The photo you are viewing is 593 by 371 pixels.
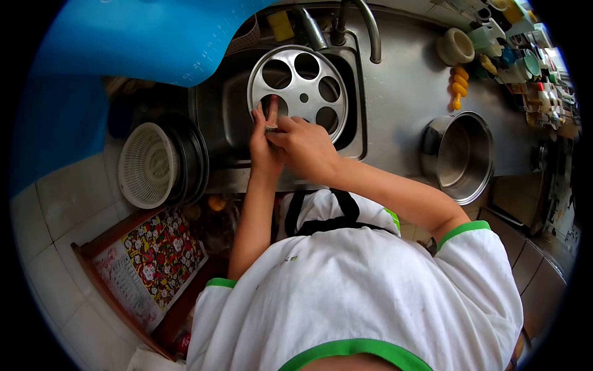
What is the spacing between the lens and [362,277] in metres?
0.16

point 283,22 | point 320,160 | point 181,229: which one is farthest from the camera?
point 181,229

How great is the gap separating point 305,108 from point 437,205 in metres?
0.31

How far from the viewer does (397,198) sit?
0.811 feet

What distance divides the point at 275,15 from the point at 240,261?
60.2 centimetres

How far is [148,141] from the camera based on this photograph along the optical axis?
1.536 ft

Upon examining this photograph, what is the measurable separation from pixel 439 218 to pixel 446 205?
24mm

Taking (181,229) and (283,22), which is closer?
(283,22)

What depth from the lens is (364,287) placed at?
0.507 feet

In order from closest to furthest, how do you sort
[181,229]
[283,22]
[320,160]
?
[320,160] → [283,22] → [181,229]

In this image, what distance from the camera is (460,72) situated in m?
0.37

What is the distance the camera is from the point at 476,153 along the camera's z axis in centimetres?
43.7

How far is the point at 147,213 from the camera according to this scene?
0.50 metres

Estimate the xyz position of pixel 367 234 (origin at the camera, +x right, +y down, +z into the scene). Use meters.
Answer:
(0.088, 0.070, 0.219)

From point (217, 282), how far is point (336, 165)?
0.28m

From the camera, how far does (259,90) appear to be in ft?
1.07

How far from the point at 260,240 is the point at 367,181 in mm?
221

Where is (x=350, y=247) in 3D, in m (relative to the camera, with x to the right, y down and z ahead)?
(0.064, 0.082, 0.209)

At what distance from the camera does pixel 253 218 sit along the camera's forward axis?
1.122ft

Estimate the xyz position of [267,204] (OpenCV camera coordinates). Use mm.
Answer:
(-54, 49, 351)

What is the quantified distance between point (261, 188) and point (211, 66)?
25.3 centimetres
